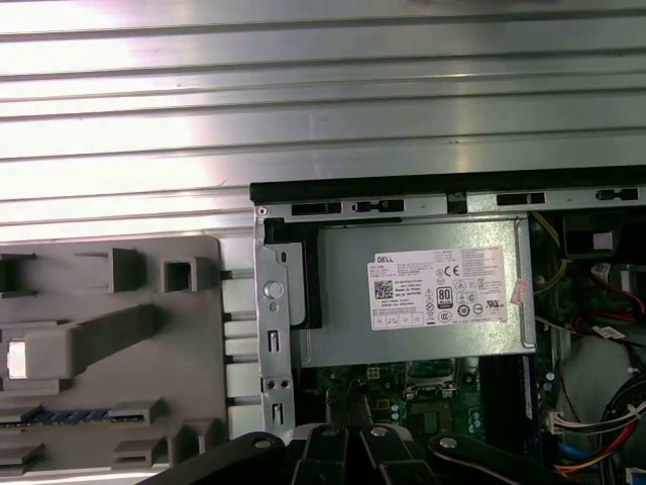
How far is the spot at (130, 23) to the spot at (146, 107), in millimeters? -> Around 84 mm.
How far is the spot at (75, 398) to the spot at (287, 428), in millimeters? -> Around 270 mm.
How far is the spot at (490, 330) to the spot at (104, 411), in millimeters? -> Around 336 mm.
